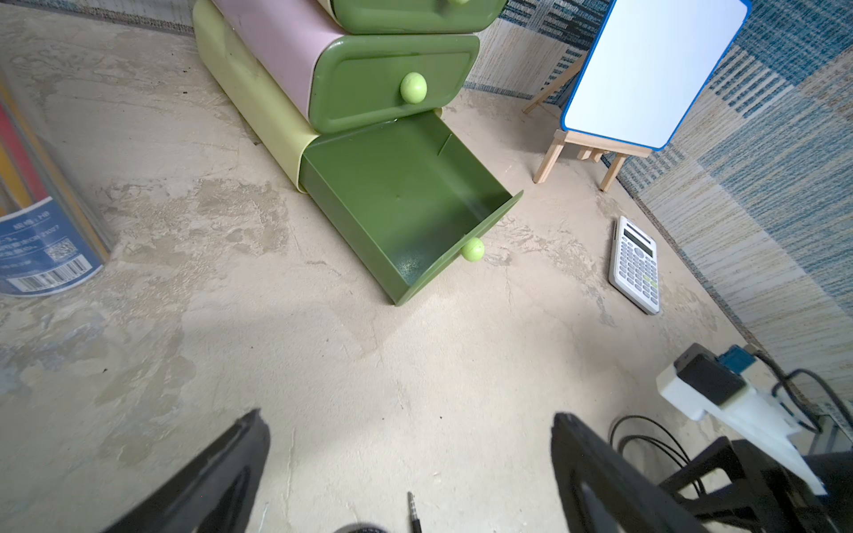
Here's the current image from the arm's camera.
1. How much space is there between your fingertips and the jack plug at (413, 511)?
15.4 cm
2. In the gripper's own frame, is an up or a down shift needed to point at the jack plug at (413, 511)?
down
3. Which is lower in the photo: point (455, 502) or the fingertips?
point (455, 502)
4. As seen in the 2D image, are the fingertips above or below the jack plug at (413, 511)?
above
